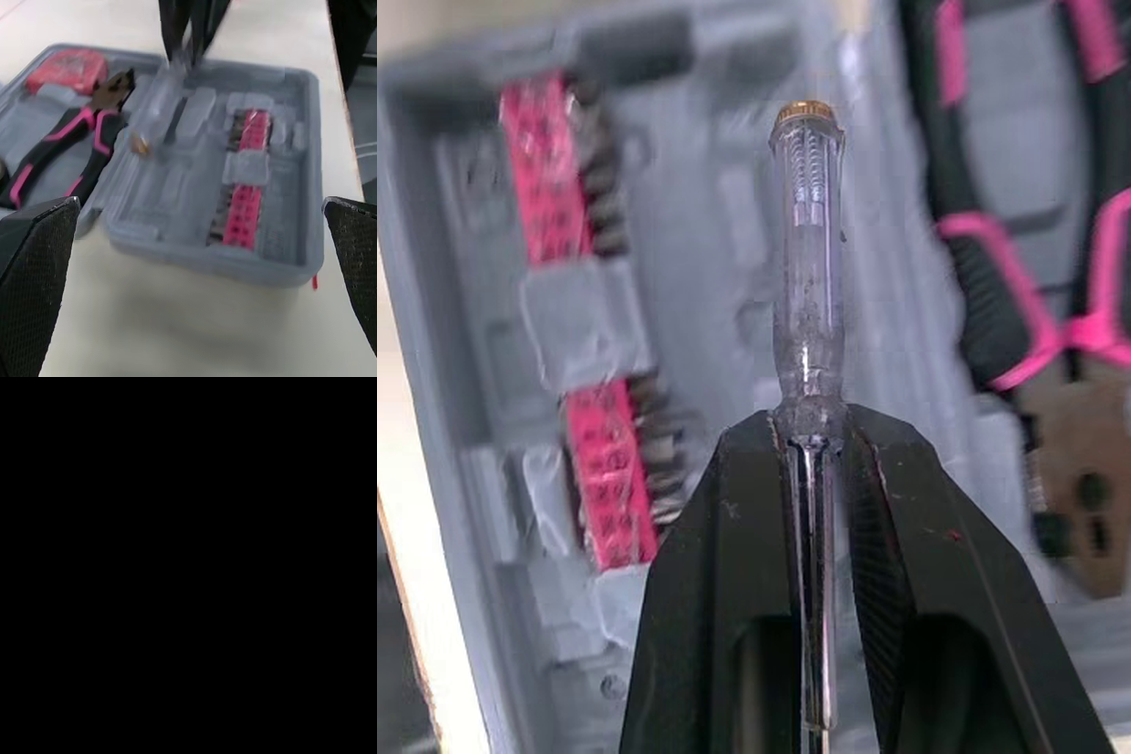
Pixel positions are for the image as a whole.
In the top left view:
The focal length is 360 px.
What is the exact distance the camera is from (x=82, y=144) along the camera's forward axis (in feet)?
0.816

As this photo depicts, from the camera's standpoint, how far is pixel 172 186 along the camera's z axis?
22.6cm

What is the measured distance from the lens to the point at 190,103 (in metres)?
0.277

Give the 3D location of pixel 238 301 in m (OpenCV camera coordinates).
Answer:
(0.025, 0.056, 0.184)

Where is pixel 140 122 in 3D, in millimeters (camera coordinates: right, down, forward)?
(-31, -43, 231)

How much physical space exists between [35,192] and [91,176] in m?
0.036

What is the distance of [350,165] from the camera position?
0.255 meters

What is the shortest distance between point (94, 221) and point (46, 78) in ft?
0.514

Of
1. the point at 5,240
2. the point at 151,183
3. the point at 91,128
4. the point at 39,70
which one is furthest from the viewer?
the point at 39,70

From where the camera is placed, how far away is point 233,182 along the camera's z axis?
0.726ft

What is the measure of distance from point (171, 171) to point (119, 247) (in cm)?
6.5

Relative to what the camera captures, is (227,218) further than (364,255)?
Yes

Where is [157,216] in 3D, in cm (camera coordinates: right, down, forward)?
(-1.9, 1.6, 21.0)

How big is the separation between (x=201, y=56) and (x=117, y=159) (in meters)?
0.082

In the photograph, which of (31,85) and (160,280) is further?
(31,85)

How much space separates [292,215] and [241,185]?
3.4cm

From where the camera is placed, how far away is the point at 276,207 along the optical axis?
21.7cm

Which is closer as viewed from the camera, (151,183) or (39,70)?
(151,183)

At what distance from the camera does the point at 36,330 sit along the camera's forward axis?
7.0cm

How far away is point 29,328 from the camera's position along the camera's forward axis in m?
0.067

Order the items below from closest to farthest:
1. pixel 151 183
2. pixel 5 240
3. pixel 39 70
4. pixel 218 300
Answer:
pixel 5 240
pixel 218 300
pixel 151 183
pixel 39 70

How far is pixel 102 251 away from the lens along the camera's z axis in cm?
20.0
